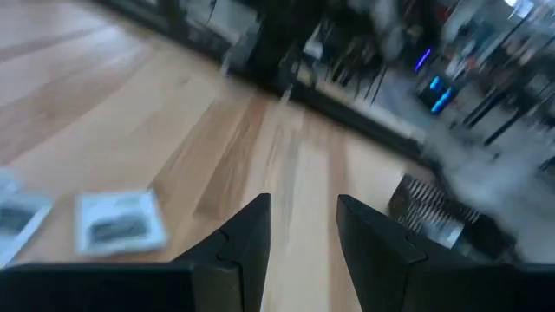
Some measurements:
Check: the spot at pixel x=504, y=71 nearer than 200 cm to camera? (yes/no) no
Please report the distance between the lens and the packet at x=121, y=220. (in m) roughly 0.201 m
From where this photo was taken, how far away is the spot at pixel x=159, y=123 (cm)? roughly 29.8 cm
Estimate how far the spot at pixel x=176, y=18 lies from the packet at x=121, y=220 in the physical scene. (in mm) roughly 341 mm
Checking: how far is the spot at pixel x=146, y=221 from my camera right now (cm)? roughly 20.9 cm
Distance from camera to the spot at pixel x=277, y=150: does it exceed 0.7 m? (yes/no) no
